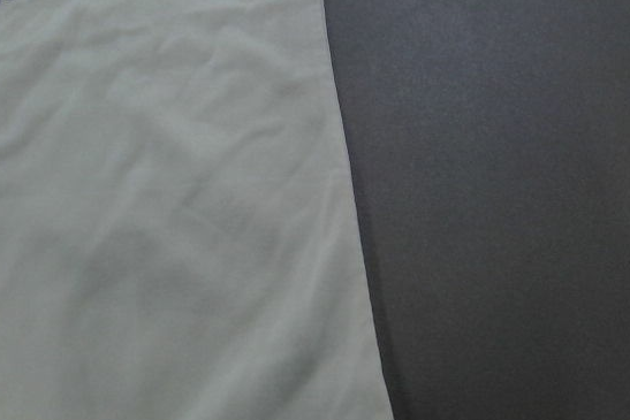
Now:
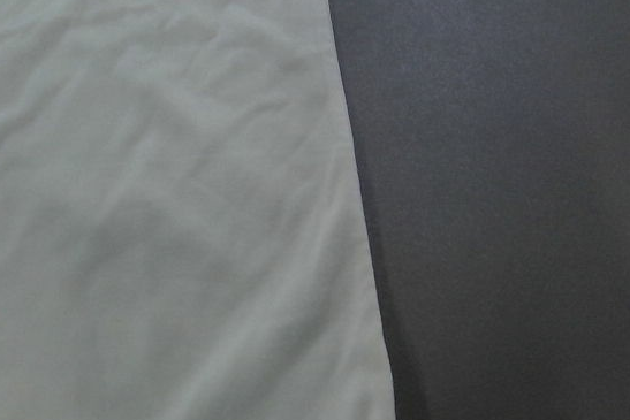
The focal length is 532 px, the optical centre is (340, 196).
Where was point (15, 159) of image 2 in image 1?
[6, 187]
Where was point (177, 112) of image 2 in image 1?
[171, 138]
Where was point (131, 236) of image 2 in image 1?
[124, 267]
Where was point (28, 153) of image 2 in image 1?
[19, 181]
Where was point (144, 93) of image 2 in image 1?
[137, 119]
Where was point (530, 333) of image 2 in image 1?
[532, 368]
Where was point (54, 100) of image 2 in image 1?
[46, 126]
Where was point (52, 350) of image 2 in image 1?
[42, 386]
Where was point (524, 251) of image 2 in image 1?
[526, 282]
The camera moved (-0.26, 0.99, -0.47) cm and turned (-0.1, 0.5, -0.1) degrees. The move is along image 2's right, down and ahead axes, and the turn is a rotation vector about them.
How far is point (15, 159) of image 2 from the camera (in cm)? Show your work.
Same point in image 1: (6, 187)
Lens distortion: small
With the camera's turn undone = (6, 187) rotated by (0.1, -0.5, 0.1) degrees = (-1, 185)
Shift in y = 185 − 159 = 26 px
Pixels from centre = 185 − 196 = -11 px
Depth = (focal length × move down − pixels from centre × move ahead) / shift = (532 × 0.99 − (-11) × (-0.47)) / 26 = (526.68 − 5.17) / 26 = 521.51 / 26 = 20.1 cm
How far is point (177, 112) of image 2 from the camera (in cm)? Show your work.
Same point in image 1: (171, 138)
Lens distortion: small
With the camera's turn undone = (171, 138) rotated by (0.1, -0.5, 0.1) degrees = (166, 137)
Shift in y = 137 − 112 = 25 px
Pixels from centre = 137 − 196 = -59 px
Depth = (focal length × move down − pixels from centre × move ahead) / shift = (532 × 0.99 − (-59) × (-0.47)) / 25 = (526.68 − 27.73) / 25 = 498.95 / 25 = 20.0 cm
